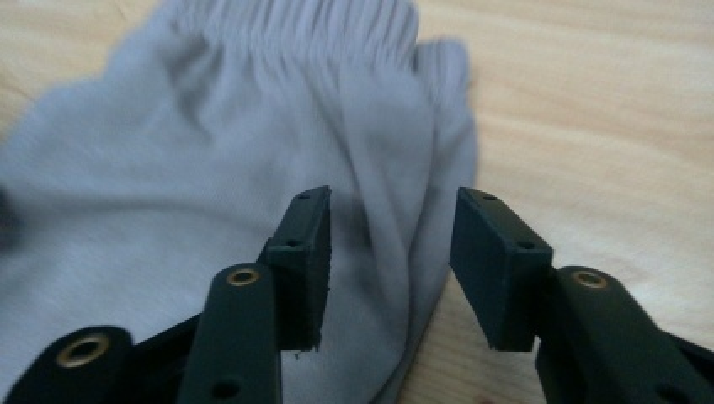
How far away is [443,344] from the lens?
0.112 metres

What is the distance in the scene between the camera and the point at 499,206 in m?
0.086

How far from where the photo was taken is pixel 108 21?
0.201 metres

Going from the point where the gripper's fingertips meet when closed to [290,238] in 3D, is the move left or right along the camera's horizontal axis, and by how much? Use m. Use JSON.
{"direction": "left", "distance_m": 0.022}

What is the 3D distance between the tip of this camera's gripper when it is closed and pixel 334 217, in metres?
0.016

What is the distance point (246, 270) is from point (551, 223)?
0.103 meters

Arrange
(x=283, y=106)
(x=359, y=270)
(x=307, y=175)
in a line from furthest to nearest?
(x=283, y=106), (x=307, y=175), (x=359, y=270)

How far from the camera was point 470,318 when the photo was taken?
114 mm

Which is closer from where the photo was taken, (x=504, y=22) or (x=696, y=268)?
(x=696, y=268)

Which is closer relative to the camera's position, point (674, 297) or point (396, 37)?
point (674, 297)

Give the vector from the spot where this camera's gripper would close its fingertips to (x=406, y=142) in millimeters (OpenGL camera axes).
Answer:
(9, 28, -17)

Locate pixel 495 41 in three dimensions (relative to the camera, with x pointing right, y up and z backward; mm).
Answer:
(63, 72, -164)

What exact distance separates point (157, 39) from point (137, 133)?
0.179 ft

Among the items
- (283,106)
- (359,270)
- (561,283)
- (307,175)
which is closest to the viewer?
(561,283)

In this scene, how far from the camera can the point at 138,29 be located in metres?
0.186

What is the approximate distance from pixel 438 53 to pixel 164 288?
0.140 m

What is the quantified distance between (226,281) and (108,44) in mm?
191

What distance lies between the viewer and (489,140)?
14.2cm

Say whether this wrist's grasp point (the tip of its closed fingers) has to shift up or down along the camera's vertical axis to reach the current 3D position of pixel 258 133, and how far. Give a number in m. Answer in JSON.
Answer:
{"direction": "up", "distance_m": 0.034}

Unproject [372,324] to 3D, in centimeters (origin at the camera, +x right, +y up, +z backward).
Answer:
(0.4, -3.1, -9.4)

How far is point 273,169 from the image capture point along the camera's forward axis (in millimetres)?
133

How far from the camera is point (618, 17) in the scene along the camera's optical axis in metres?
0.163

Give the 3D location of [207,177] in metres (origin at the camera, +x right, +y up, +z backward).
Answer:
(-0.054, 0.009, -0.133)

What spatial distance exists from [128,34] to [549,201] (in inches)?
8.46

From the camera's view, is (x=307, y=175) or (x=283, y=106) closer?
(x=307, y=175)

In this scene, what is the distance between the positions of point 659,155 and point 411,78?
0.313 ft

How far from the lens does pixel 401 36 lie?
0.166 metres
